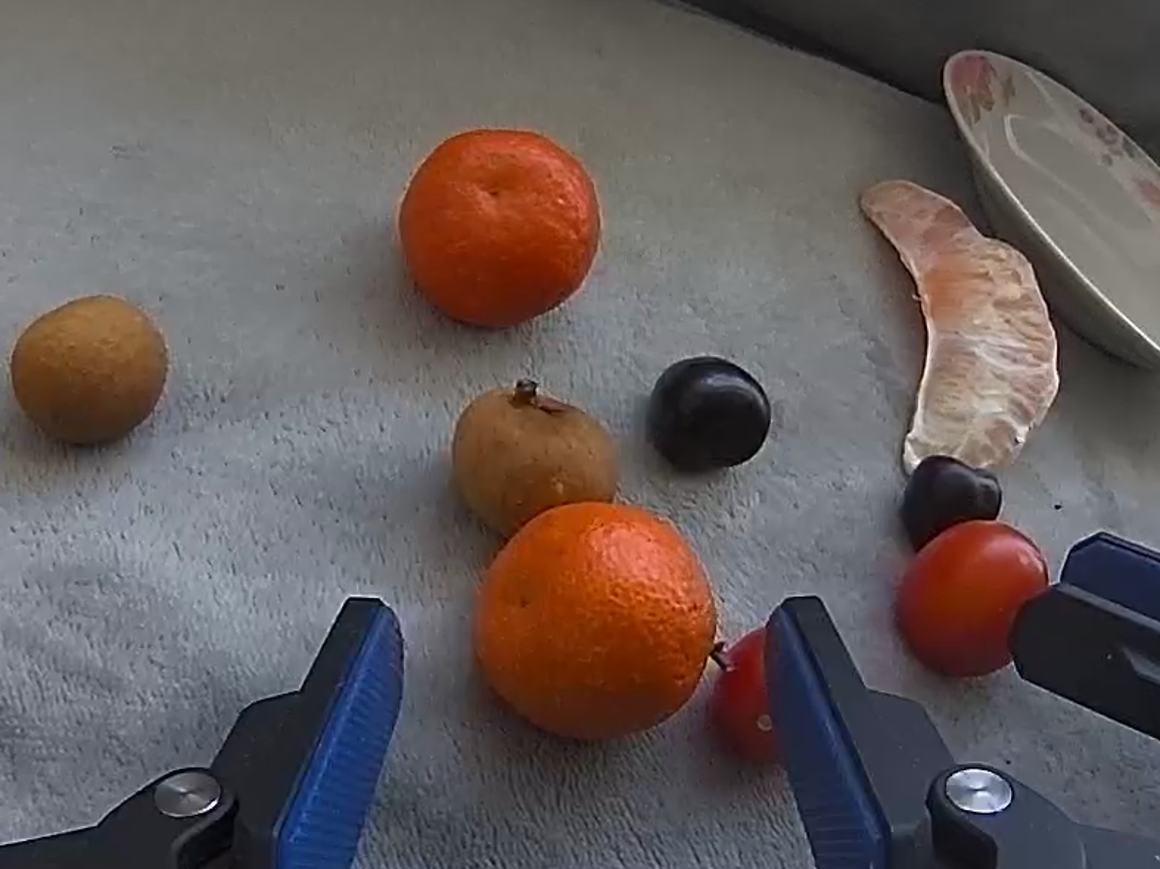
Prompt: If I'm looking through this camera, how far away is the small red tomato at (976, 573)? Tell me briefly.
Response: Depth: 166 mm.

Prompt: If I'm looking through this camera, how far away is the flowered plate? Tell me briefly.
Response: Depth: 330 mm.

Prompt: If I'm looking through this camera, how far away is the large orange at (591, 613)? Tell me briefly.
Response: Depth: 121 mm.

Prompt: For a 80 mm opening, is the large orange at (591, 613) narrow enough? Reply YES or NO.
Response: YES

